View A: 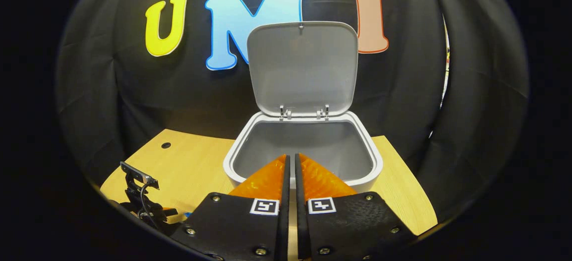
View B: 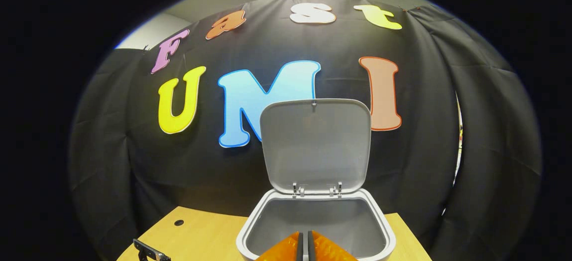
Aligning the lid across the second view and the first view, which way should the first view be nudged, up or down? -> down
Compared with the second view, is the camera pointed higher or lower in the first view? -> lower
